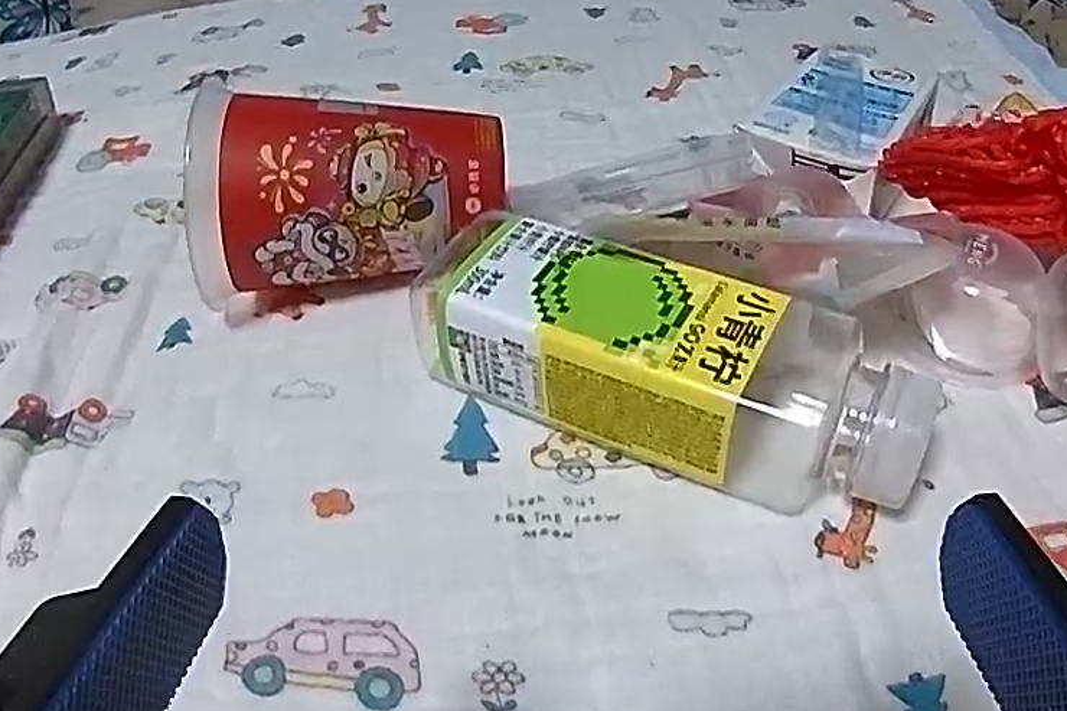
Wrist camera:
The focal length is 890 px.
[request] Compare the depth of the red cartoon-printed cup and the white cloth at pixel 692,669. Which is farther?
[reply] The red cartoon-printed cup is more distant.
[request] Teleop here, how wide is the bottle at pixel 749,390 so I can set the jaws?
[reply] Around 0.061m, I'd say.
